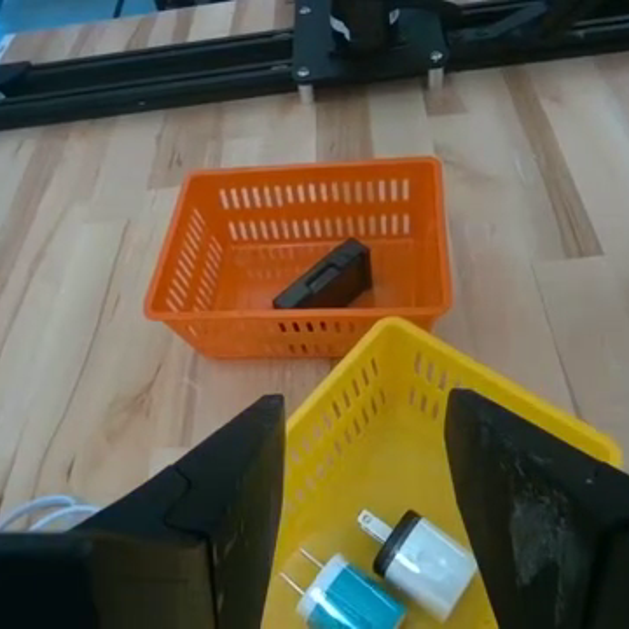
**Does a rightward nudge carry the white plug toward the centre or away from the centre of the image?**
away from the centre

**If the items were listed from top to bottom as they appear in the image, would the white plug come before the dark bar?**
no

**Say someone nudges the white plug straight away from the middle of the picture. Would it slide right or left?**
right

